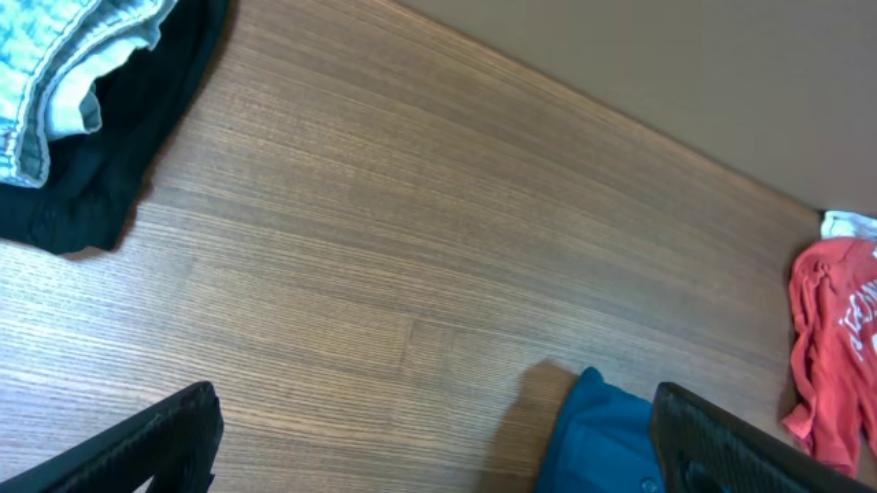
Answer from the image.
The blue cloth located at <600, 459> is to the right of the end effector, true?
A: Yes B: No
Answer: A
Figure out the distance from the fingertips to the black garment located at <65, 217>.
A: 164 mm B: 284 mm
Answer: B
Say whether I should move up or down, in my camera's view, to point at the blue cloth located at <600, 459>.
A: up B: down
Answer: B
